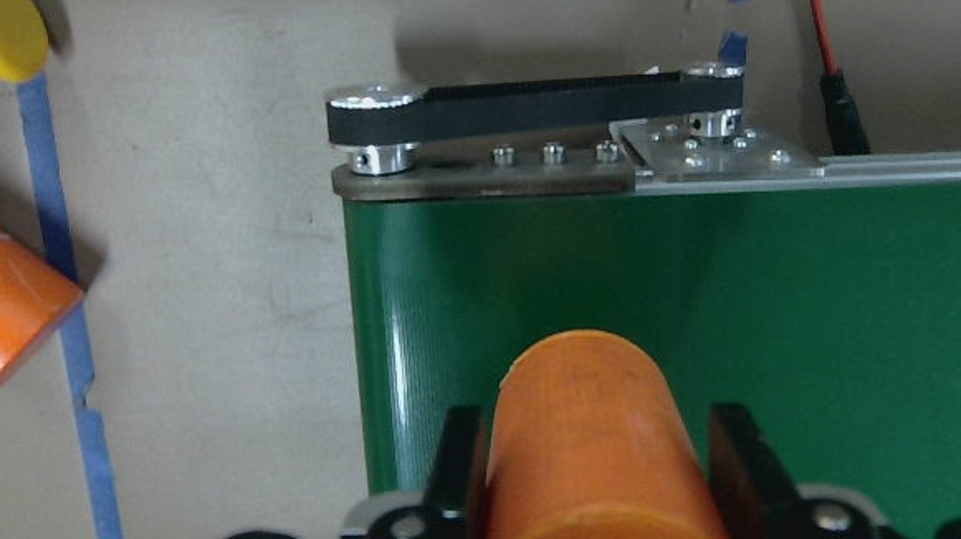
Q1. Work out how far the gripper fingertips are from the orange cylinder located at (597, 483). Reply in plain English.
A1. Straight-line range from the fingertips to the orange cylinder located at (597, 483): 0.035 meters.

